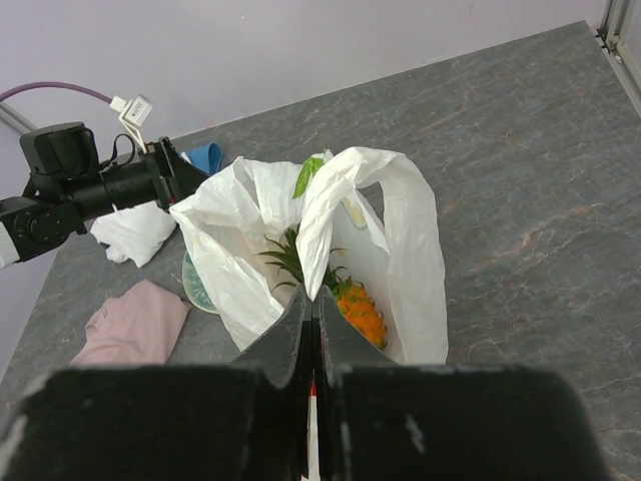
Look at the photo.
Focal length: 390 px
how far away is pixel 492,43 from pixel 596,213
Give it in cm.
38.3 centimeters
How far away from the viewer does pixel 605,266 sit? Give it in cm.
45.2 centimeters
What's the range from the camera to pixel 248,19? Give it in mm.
681 millimeters
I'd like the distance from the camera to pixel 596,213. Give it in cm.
48.5 centimeters
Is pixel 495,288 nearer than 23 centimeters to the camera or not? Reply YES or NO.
NO
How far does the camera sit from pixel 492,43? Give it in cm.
69.3 centimeters
